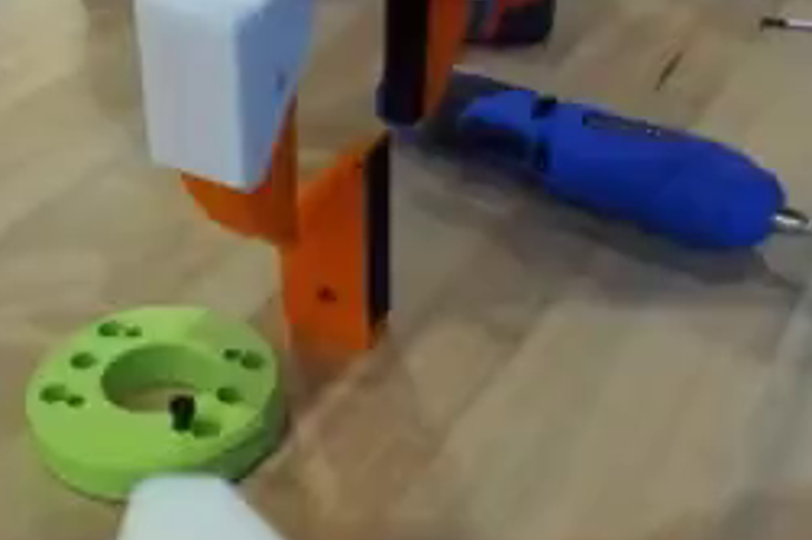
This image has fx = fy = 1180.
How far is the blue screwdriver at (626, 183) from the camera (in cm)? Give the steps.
Actual span ≈ 4.4 cm
Endpoints: (615, 218), (646, 123)
Apparent span = √((646 - 615)² + (218 - 123)²) = 100 px
Depth = focal length · actual span / apparent span = 1180 · 4.4 / 100 = 51.9 cm
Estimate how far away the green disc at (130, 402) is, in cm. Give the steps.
Actual span ≈ 8.5 cm
Endpoints: (27, 420), (276, 378)
Apparent span = √((276 - 27)² + (420 - 378)²) = 253 px
Depth = focal length · actual span / apparent span = 1180 · 8.5 / 253 = 39.6 cm
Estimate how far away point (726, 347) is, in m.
0.473
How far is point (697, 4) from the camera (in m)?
0.759
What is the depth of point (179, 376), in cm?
43.3
